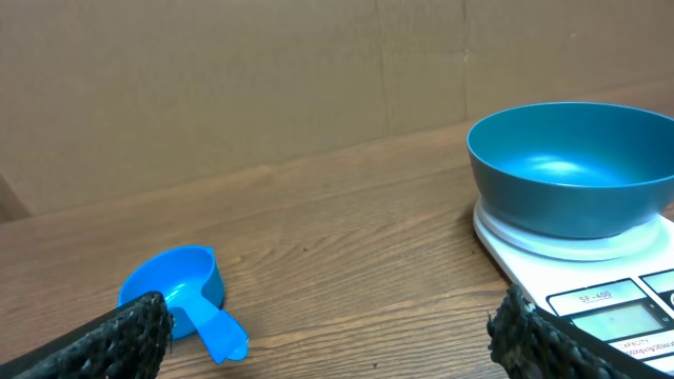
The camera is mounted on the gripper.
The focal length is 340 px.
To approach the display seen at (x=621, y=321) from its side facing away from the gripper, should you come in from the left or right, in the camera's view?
Right.
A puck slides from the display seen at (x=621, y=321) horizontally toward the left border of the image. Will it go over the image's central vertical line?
Yes.
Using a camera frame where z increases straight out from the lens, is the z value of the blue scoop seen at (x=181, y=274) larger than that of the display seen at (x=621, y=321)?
Yes.
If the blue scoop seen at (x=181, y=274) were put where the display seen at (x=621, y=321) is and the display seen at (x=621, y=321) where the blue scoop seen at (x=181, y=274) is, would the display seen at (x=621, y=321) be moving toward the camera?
No.
